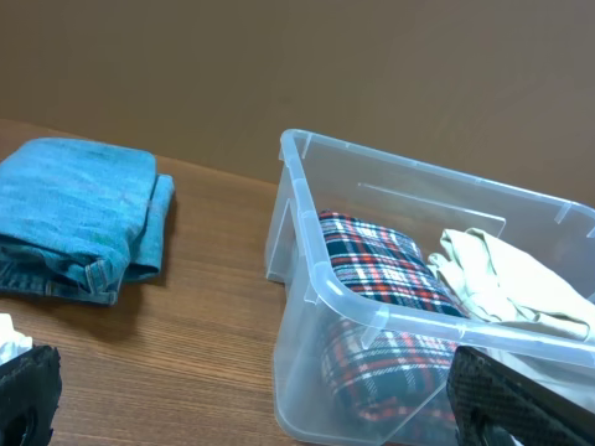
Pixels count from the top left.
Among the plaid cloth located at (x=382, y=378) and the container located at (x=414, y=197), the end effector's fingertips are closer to the plaid cloth.
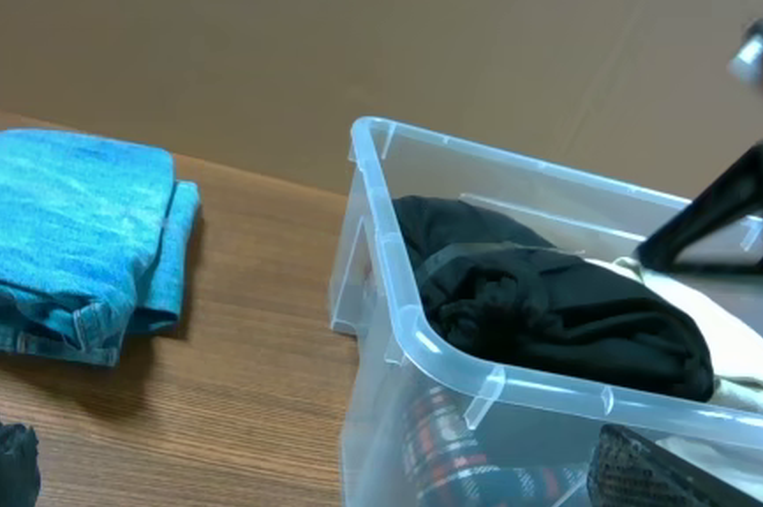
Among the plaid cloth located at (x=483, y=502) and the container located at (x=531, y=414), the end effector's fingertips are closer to the container.
